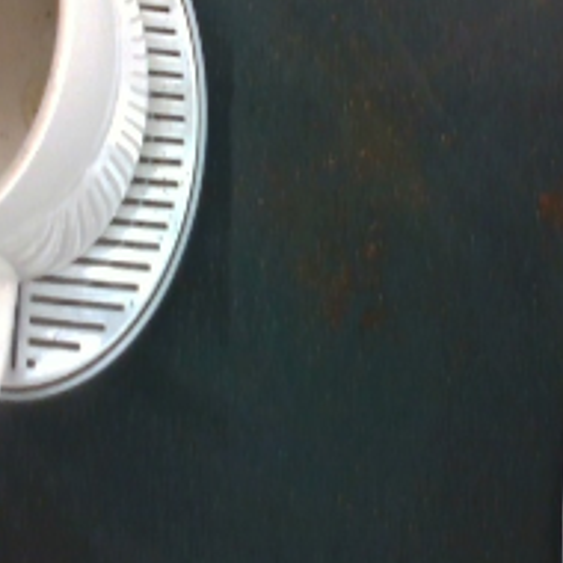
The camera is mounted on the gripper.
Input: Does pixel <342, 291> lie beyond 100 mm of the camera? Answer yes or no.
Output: yes
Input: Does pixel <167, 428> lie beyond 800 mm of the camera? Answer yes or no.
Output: no
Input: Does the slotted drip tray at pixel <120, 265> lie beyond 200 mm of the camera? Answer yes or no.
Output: yes
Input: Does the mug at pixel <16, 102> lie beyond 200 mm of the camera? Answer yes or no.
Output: yes
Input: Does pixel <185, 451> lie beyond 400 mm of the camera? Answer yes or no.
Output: no
